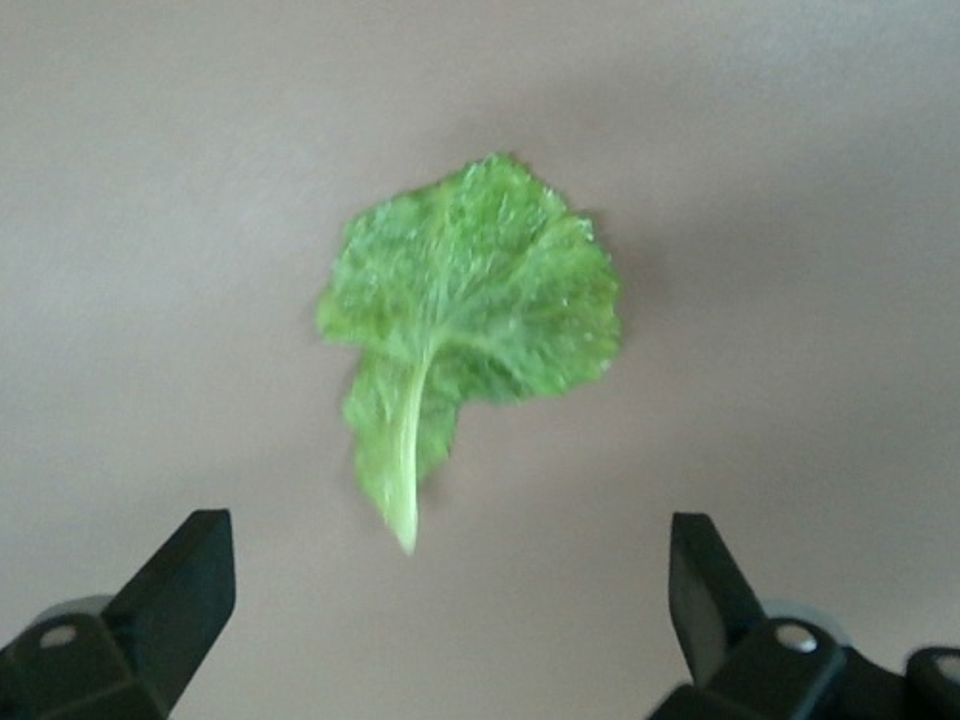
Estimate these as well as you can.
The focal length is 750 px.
Q1. gripper axis vs the leaf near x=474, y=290: inside 2 centimeters? Return JSON.
A1. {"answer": false}

Q2. Find the depth of the leaf. (in centimetres) A rough figure will do. Return JSON.
A2. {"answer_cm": 32}

